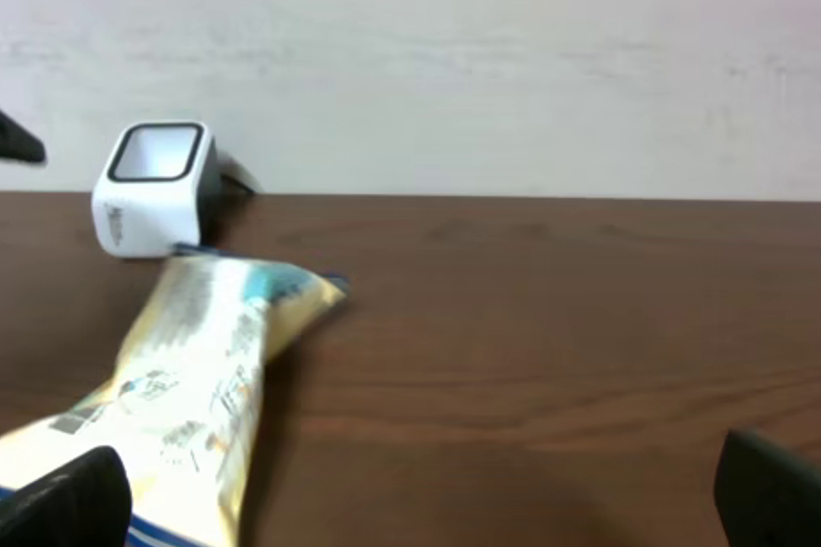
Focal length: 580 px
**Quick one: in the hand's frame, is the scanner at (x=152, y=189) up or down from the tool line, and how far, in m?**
Down: 0.055 m.

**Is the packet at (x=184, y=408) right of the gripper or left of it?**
Left.

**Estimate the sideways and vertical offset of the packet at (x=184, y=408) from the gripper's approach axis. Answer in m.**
Left: 0.112 m and down: 0.103 m.

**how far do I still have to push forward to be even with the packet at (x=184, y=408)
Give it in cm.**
Approximately 15.9 cm.

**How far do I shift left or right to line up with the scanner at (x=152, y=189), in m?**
Left: 0.214 m.

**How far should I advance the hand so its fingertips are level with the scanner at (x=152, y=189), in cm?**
Approximately 38.7 cm.

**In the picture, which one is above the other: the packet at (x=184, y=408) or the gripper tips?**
The packet at (x=184, y=408).

